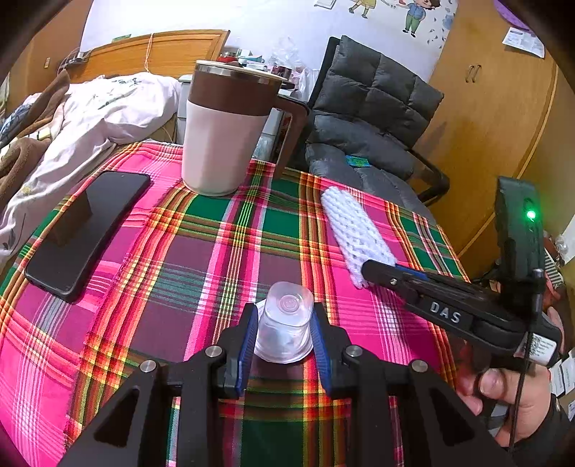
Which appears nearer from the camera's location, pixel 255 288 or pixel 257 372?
pixel 257 372

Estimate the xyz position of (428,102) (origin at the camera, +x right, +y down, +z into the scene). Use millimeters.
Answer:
(489, -508, 502)

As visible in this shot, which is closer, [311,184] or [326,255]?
[326,255]

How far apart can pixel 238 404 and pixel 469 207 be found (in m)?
0.717

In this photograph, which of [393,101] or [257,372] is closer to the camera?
[257,372]

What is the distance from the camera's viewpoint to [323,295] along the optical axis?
17.4cm

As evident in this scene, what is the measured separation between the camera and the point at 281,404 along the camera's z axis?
108 mm

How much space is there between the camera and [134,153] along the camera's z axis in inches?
9.05

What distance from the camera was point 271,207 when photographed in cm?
23.2

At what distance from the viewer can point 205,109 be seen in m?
0.148

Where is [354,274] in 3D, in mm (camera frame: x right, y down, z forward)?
(62, 21, 191)

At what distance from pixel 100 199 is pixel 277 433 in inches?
9.79

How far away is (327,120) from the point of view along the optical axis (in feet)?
1.979

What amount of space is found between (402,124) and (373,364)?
80.5 centimetres

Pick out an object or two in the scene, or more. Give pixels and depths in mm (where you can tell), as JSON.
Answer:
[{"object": "black phone", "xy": [86, 230]}, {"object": "plaid tablecloth", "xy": [179, 259], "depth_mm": 156}, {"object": "tall brown-and-cream mug", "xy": [226, 132], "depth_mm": 167}, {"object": "grey padded chair", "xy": [366, 119], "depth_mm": 608}, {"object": "small clear plastic cup", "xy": [287, 305]}, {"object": "white foam net sleeve", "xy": [354, 230]}]

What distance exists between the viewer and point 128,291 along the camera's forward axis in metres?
0.123

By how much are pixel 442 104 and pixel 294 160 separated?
30.21 inches

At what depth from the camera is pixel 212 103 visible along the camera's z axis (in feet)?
0.477
